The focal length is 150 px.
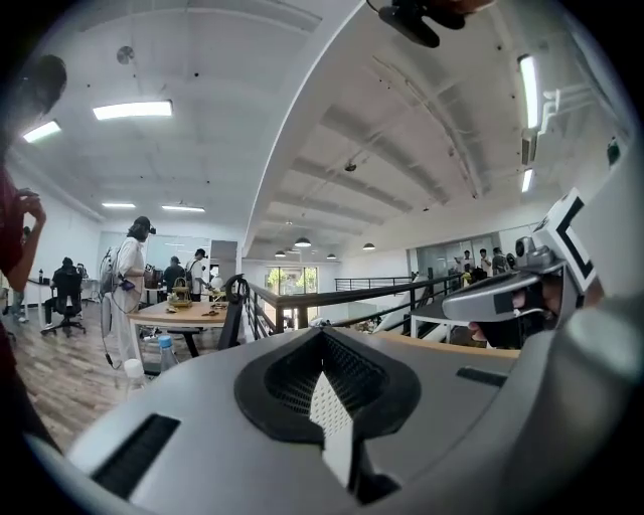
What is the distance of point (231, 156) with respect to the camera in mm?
2703

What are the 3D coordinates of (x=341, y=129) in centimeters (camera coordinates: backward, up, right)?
(-218.5, 217.1, 35.9)

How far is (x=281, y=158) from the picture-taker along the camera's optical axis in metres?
1.204

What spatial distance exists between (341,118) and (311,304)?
2.929m

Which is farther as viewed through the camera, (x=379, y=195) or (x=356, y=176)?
(x=379, y=195)

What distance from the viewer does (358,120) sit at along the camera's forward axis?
6.902 ft

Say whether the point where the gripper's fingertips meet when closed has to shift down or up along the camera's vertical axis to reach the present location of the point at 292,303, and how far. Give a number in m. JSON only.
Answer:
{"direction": "down", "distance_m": 0.241}

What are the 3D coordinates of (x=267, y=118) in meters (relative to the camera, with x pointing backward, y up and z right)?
(-1.968, 2.296, -0.904)

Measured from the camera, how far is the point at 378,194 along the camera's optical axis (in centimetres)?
472.3

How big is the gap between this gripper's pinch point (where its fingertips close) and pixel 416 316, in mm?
1551

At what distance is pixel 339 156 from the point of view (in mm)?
3105

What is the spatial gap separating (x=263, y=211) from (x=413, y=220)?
5.891 metres

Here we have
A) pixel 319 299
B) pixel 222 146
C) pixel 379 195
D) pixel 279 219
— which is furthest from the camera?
pixel 279 219

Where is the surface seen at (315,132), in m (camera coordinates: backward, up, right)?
(-2.434, 2.325, -0.103)

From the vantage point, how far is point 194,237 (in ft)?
13.132

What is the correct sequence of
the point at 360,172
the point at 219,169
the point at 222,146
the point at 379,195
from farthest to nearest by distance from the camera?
the point at 379,195 > the point at 360,172 > the point at 219,169 > the point at 222,146

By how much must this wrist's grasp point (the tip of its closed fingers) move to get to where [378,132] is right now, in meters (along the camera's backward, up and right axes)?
(-2.215, 2.376, 1.093)

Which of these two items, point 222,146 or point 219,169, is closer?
point 222,146

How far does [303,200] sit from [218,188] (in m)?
2.655

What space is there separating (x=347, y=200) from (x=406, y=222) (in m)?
2.841

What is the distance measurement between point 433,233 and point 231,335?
6602mm

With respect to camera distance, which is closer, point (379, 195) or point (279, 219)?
point (379, 195)

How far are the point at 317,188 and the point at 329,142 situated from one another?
169.3cm

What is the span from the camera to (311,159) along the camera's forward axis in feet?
10.509

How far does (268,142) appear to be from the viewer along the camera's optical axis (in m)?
2.515

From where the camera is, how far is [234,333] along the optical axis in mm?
643

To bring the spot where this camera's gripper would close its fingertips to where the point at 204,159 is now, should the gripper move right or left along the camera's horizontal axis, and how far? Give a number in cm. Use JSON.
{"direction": "left", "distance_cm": 262.4}
